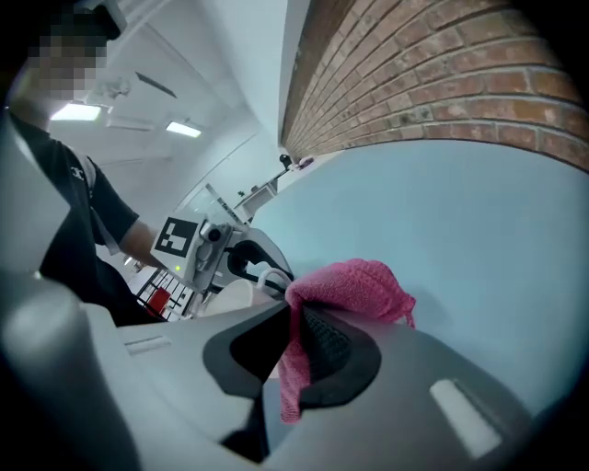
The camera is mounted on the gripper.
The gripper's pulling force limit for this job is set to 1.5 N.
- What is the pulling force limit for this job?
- 1.5 N
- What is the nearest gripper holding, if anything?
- It is holding a pink cloth.
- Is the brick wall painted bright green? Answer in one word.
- No
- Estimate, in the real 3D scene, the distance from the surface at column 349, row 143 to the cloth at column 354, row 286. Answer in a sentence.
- In the real scene, the surface at column 349, row 143 and the cloth at column 354, row 286 are separated by 3.3 ft, point to point.
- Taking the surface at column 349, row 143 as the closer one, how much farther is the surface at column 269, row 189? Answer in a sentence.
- How much farther the surface at column 269, row 189 is than the surface at column 349, row 143 from the camera: 11.4 ft.
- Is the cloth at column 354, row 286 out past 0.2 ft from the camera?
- yes
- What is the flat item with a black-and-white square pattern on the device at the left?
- A printed square marker
